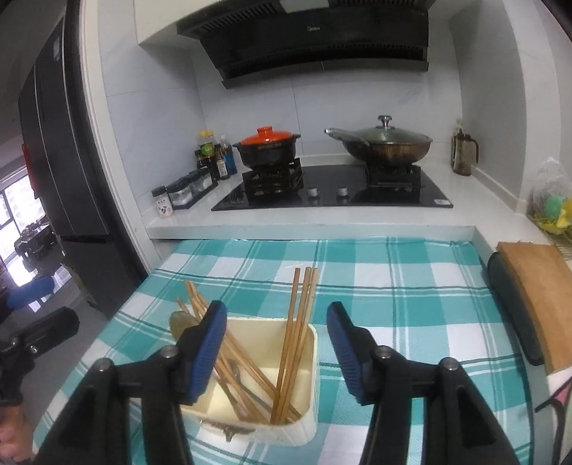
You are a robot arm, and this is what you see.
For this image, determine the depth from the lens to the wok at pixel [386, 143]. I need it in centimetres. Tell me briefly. Depth: 58.7 cm.
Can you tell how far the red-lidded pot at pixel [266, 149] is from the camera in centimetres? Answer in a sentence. It's roughly 75.3 cm from the lens.
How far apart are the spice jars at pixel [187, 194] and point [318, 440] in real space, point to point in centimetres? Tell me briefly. Estimated: 85.0 cm.
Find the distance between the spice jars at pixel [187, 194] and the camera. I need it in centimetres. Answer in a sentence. It's roughly 83.2 cm from the lens.
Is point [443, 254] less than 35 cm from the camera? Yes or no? no
